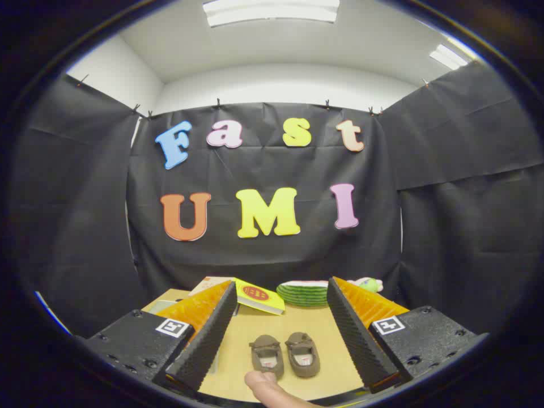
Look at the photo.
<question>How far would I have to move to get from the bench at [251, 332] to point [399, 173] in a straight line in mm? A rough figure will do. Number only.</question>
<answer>1413</answer>
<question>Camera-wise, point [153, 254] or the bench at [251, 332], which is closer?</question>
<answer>bench at [251, 332]</answer>
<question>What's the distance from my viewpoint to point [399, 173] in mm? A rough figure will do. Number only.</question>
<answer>1098</answer>
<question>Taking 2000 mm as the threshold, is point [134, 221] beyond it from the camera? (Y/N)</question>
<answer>N</answer>
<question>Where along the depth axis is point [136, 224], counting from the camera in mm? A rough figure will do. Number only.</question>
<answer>992</answer>
